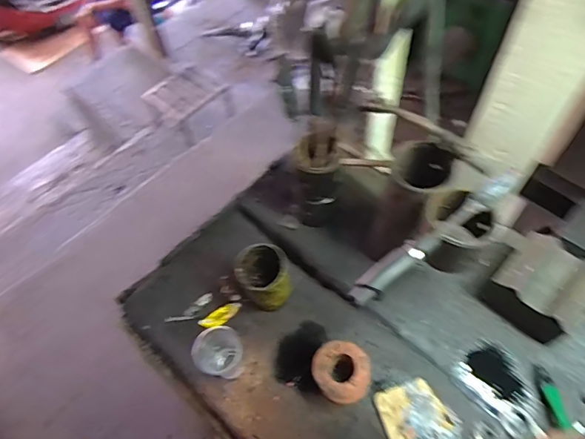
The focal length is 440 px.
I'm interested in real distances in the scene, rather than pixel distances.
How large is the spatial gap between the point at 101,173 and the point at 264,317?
1.916 meters

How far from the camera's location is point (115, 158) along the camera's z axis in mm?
2395

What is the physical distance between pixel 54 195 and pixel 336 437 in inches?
88.76

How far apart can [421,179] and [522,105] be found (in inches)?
11.01

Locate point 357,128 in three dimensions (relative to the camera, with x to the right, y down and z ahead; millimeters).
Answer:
(115, -162, 789)

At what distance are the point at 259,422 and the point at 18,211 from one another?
2.329 meters

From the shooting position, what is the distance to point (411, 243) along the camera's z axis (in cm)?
54.2

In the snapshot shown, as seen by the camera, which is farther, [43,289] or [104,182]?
[104,182]

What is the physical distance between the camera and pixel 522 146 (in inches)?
32.48

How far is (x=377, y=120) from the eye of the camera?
0.795m

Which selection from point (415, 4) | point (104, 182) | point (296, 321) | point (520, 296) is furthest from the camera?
point (104, 182)

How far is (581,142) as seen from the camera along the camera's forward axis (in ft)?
4.961

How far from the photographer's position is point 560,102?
28.88 inches

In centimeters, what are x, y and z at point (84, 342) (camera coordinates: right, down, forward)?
(-74.3, 43.9, 157.7)

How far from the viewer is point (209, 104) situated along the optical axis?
241.9 centimetres

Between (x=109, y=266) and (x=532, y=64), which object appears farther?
(x=109, y=266)

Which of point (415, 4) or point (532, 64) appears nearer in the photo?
point (415, 4)

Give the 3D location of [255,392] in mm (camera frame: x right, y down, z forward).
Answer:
(-59, 271, 692)

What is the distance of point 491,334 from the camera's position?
0.726 m

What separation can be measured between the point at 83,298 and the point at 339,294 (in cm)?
132.5

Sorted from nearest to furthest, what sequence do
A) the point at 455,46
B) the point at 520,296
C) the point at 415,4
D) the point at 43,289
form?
the point at 415,4 → the point at 520,296 → the point at 43,289 → the point at 455,46

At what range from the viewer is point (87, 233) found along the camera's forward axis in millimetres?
1818

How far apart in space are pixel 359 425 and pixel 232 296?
29.0 centimetres
